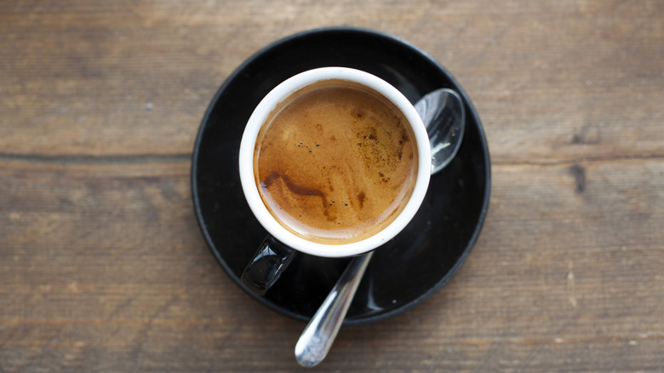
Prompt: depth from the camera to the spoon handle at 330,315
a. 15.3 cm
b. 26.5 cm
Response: b

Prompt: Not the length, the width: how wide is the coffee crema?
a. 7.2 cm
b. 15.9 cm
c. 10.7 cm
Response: a

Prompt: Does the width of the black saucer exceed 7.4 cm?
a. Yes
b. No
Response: a

